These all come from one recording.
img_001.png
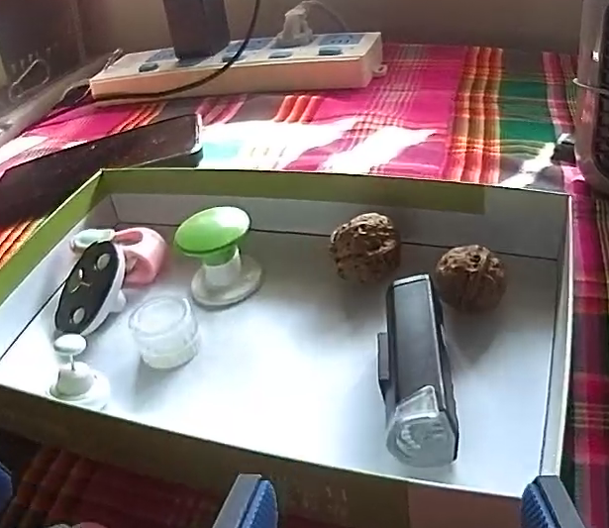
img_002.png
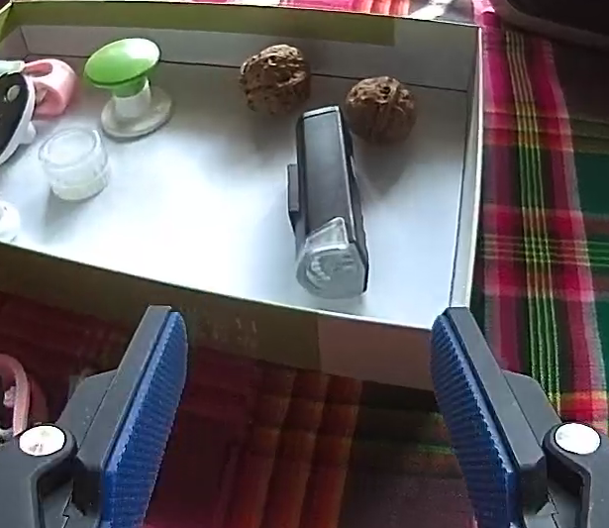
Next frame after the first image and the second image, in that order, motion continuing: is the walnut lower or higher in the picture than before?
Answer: higher
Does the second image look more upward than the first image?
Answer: no
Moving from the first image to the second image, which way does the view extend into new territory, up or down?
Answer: down
